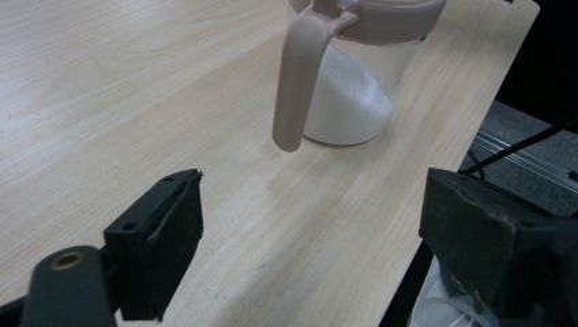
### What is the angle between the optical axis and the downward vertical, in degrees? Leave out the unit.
38

